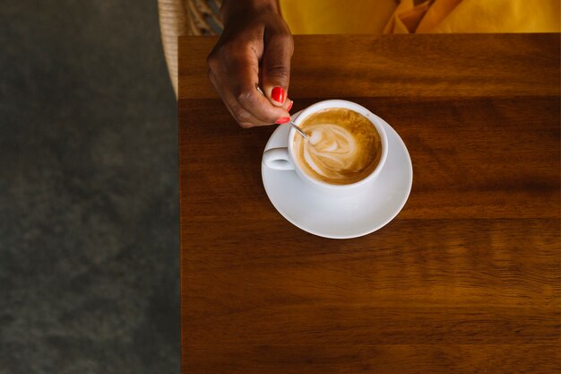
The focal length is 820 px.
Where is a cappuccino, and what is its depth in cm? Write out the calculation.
Position in the image: (338, 146)
Edges: (293, 143), (381, 150)
Apparent span = √((381 - 293)² + (150 - 143)²) = 88 px
Real span ≈ 8.4 cm
Depth = focal length × real span / apparent span = 820 × 8.4 / 88 = 78.3 cm
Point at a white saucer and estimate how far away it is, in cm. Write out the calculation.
Position in the image: (341, 209)
Edges: (270, 198), (409, 189)
Apparent span = √((409 - 270)² + (198 - 189)²) = 139 px
Real span ≈ 13.4 cm
Depth = focal length × real span / apparent span = 820 × 13.4 / 139 = 79.1 cm
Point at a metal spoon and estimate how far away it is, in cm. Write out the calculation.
Position in the image: (291, 122)
Edges: (255, 83), (309, 139)
Apparent span = √((309 - 255)² + (139 - 83)²) = 78 px
Real span ≈ 7.3 cm
Depth = focal length × real span / apparent span = 820 × 7.3 / 78 = 76.7 cm
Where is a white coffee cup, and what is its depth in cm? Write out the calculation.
Position in the image: (319, 186)
Edges: (263, 160), (387, 143)
Apparent span = √((387 - 263)² + (160 - 143)²) = 125 px
Real span ≈ 11.6 cm
Depth = focal length × real span / apparent span = 820 × 11.6 / 125 = 76.1 cm
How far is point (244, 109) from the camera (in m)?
0.79
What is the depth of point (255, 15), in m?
0.85
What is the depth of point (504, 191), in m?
0.82
